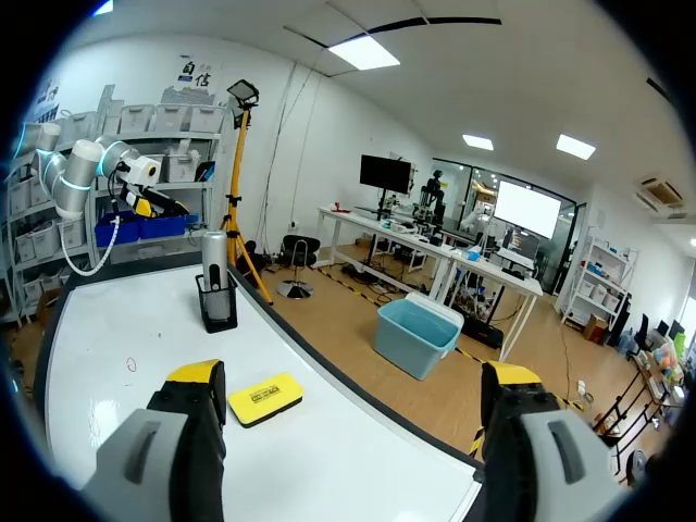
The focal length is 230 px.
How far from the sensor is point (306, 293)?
215.7 centimetres

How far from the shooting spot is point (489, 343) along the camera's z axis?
1.809 meters

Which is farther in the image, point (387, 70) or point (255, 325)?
point (387, 70)

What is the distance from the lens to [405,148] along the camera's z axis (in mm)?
4289

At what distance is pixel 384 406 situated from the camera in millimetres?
325

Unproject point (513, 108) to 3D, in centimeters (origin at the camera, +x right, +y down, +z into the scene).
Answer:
(210.7, -207.9, 190.4)

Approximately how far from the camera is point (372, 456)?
0.754 feet

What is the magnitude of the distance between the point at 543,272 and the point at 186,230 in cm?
663.5

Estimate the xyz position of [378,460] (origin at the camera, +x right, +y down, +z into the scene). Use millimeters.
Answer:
(34, 260, 223)

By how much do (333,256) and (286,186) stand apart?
3.599ft

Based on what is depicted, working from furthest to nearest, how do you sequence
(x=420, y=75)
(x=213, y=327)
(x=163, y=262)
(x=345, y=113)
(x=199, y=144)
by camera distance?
(x=345, y=113) > (x=420, y=75) > (x=199, y=144) > (x=163, y=262) > (x=213, y=327)

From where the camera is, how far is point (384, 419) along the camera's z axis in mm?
294

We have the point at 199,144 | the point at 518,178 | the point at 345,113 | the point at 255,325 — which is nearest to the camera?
the point at 255,325

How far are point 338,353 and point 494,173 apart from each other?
18.342 feet

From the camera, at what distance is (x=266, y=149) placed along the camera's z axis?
90.90 inches

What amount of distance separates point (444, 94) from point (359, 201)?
228.8 cm

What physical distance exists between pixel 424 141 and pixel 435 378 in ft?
17.164

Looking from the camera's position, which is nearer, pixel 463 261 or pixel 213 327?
pixel 213 327

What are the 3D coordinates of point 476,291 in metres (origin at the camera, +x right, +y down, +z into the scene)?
(1.501, 0.314, 2.498)

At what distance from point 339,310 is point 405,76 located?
296.1 cm

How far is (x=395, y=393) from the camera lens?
4.081ft

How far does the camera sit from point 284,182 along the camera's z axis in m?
2.656

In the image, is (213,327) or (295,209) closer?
(213,327)
